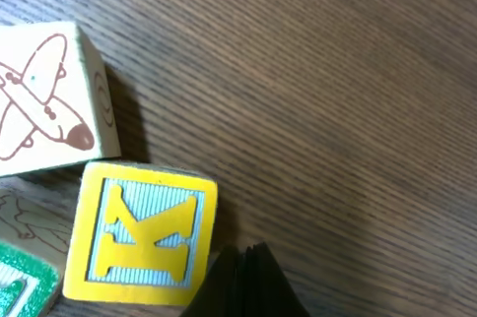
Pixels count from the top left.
If the camera pans right, does the square yellow-faced cube at pixel (147, 204) leave the frame earlier or later than whatever is at the centre right now?
(a) earlier
(b) later
a
Which word wrongly describes where the square yellow-faced cube at pixel (147, 204) is relative to the cream airplane cube at pixel (23, 114), right or left?
(a) left
(b) right
a
